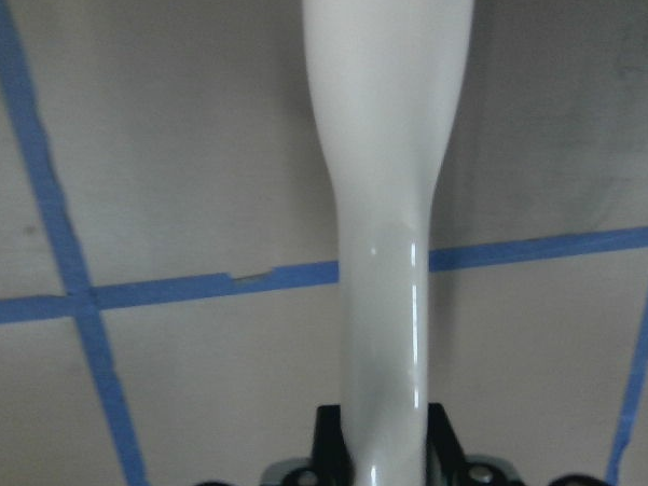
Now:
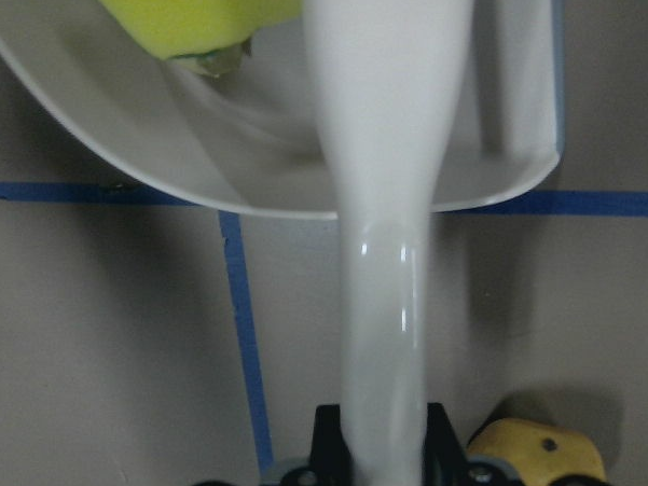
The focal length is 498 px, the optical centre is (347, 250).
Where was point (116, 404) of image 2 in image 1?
out of view
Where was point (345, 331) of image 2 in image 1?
moved
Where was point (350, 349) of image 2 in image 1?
moved
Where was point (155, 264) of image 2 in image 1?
out of view
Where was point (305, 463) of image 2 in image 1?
on the gripper
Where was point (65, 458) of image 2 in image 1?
out of view
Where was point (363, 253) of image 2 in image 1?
moved
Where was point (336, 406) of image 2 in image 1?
on the gripper
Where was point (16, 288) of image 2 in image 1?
out of view
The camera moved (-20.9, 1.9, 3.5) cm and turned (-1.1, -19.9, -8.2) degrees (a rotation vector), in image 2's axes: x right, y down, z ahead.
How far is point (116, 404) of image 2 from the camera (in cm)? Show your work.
Same point in image 1: out of view, so can't triangulate
Depth by eye ≈ 29.0 cm
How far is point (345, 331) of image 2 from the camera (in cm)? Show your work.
Same point in image 1: it moved, so can't triangulate
Depth by eye ≈ 12.7 cm
